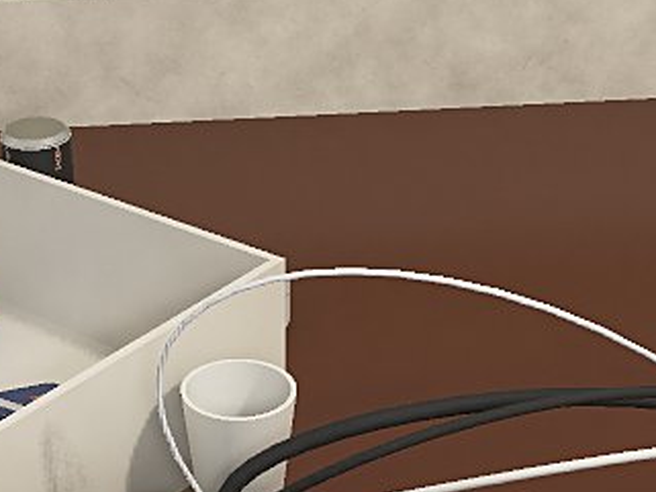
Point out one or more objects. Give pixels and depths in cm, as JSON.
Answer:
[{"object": "card", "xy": [3, 401], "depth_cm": 101.5}]

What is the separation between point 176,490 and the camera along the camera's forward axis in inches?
37.84

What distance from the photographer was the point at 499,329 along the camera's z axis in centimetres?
115.7

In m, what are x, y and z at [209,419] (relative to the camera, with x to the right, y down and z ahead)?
(-0.066, 0.098, 0.875)

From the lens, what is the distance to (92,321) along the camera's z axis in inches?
43.93

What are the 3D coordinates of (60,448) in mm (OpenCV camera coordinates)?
(-148, 113, 853)

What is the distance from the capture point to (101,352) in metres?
1.108

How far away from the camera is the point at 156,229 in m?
1.040

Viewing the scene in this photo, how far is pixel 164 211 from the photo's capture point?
1.327 metres

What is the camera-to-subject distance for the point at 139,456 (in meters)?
0.918

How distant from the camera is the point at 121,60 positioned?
4.820 feet
